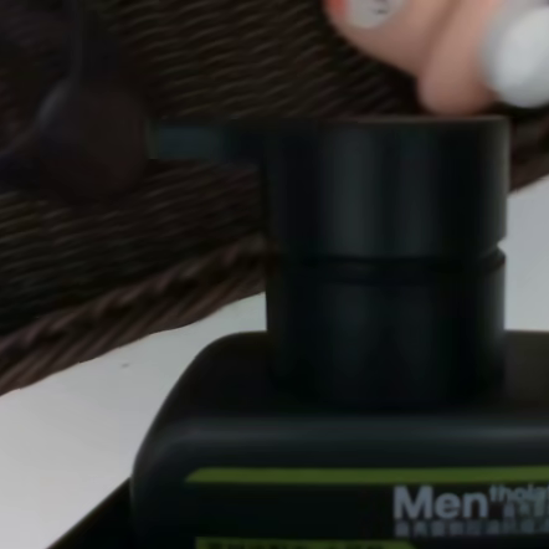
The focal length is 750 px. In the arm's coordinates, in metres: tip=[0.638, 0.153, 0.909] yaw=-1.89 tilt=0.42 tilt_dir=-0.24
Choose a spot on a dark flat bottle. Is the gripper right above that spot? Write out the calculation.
Dark flat bottle: at (389, 422)
Spot straight below the gripper: (385, 487)
Offset right in the image ≈ 0.000 m
Offset up in the image ≈ 0.015 m
Image right, in the arm's axes = (cos(yaw), sin(yaw)) = (cos(-1.89), sin(-1.89)) = (-0.314, -0.949)
Image up, in the arm's axes = (-sin(yaw), cos(yaw)) = (0.949, -0.314)
Move = offset right × image right + offset up × image up = 0.000 × (-0.314, -0.949) + 0.015 × (0.949, -0.314) = (0.014, -0.005) m
New position = tip + move = (0.638, 0.153) + (0.014, -0.005) = (0.652, 0.148) m
Distance to move = √(0.014² + (-0.005)²) = 0.015 m
Lined up (within 0.02 m)? 0.015 < 0.02, so yes
